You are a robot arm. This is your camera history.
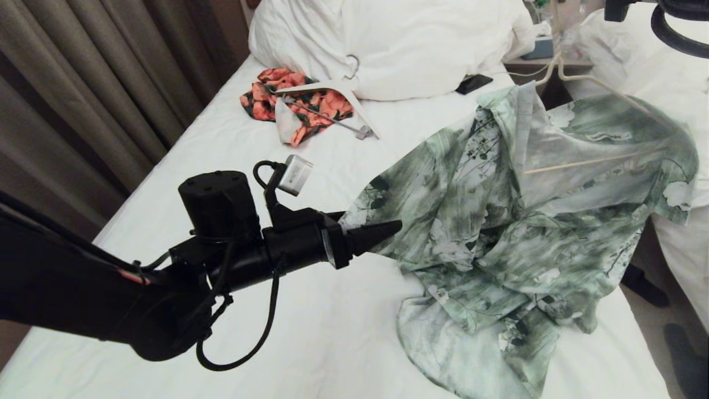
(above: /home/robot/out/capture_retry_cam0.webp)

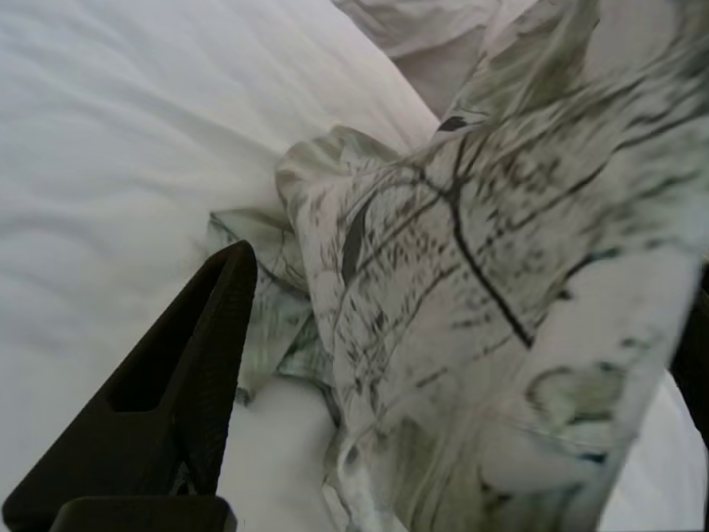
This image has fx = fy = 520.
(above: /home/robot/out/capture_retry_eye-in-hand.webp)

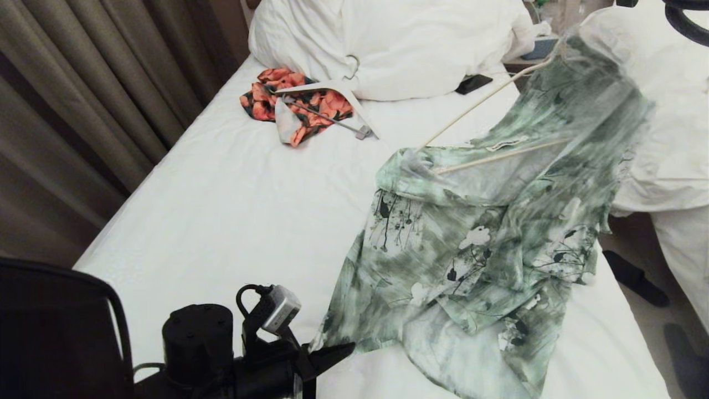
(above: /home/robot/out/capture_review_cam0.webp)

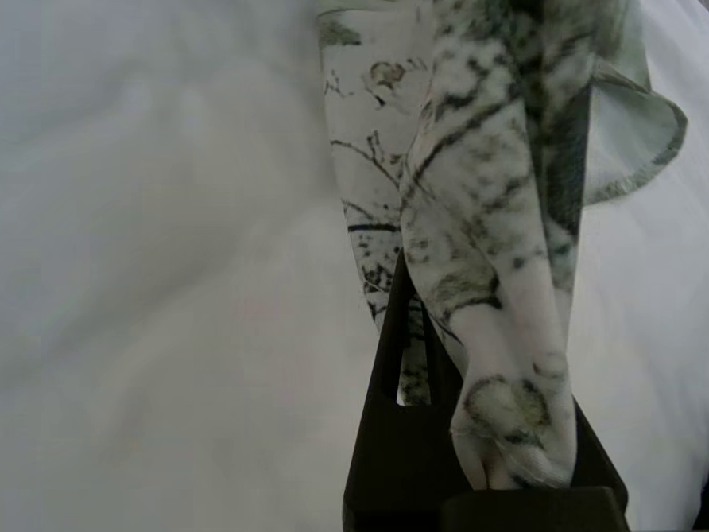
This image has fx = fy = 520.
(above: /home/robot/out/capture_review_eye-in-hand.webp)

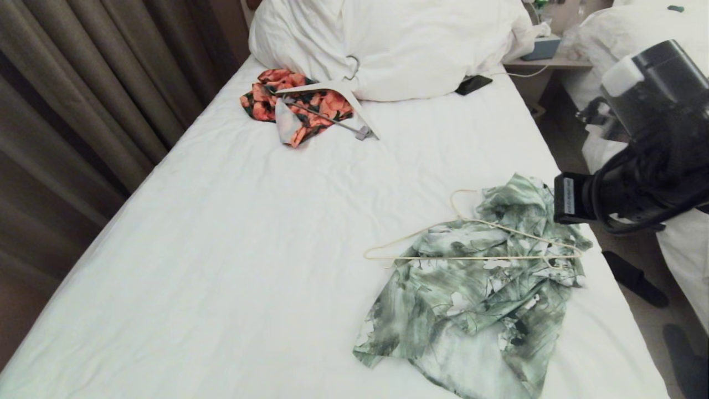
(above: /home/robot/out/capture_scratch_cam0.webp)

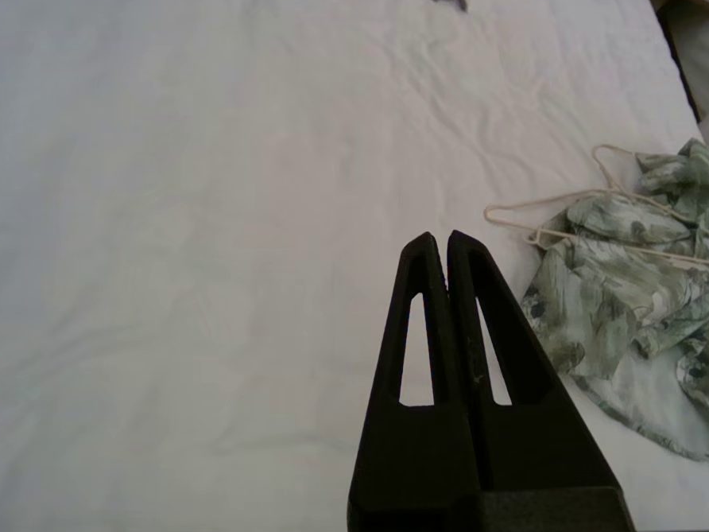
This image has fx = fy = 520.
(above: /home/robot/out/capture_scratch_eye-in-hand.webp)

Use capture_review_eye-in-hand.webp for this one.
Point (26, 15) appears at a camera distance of 0.211 meters.
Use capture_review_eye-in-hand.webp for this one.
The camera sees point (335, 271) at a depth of 0.226 meters.
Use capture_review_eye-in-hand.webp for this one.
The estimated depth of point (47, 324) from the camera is 0.178 meters.
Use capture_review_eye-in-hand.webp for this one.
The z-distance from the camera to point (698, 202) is 0.352 meters.
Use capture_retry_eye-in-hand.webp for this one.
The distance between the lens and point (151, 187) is 0.364 meters.
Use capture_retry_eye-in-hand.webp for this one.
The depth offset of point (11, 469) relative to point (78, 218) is -0.081 meters.
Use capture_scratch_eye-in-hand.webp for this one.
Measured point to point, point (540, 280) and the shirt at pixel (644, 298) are 0.111 meters apart.
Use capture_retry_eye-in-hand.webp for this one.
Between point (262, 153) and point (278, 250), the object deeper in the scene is point (262, 153).
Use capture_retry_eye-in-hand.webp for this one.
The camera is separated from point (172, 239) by 0.350 meters.
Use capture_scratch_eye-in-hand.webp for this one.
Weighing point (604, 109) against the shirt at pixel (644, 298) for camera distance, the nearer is the shirt at pixel (644, 298).
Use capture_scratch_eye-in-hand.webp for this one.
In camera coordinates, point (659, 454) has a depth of 0.510 meters.
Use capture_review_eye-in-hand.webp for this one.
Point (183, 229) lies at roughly 0.207 meters from the camera.
